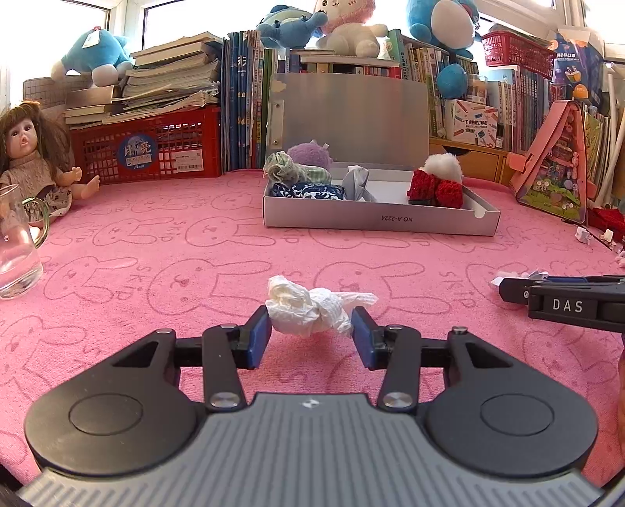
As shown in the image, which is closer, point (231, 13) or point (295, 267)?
point (295, 267)

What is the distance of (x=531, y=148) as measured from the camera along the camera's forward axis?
48.4cm

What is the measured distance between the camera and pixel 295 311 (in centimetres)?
14.3

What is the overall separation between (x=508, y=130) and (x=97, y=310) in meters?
0.794

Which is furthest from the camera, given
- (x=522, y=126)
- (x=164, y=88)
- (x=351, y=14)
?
(x=522, y=126)

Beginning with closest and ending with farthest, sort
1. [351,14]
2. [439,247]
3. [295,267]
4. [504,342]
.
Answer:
[504,342] < [295,267] < [439,247] < [351,14]

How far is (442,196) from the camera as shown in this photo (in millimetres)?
380

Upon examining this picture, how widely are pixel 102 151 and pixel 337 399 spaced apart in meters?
0.688

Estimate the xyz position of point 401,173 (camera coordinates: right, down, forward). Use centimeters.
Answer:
(16.5, -13.4, 51.4)

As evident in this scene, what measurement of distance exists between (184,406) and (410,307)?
0.607 feet

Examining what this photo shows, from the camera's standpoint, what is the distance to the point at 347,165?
0.505m

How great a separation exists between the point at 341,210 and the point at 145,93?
41.4 centimetres

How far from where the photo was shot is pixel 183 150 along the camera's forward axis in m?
0.516

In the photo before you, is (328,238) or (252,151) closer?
(328,238)

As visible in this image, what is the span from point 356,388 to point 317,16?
2.070ft

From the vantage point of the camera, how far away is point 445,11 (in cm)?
44.9

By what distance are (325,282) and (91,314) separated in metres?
0.195

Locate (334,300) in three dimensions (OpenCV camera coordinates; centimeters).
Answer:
(1.1, 2.9, 15.1)

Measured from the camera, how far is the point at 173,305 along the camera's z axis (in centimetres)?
19.8

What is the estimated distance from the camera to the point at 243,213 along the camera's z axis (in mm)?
363

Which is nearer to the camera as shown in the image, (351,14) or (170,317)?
(170,317)

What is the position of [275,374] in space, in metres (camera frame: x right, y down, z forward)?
(-0.021, 0.073, 0.152)

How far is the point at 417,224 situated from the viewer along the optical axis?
1.052 ft
